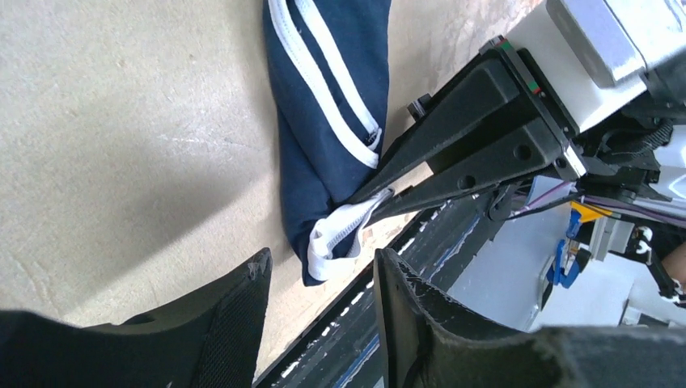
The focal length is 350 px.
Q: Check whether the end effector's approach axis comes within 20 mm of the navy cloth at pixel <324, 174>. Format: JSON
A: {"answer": true}
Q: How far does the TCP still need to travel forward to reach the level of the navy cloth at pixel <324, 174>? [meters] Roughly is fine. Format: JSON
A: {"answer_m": 0.06}
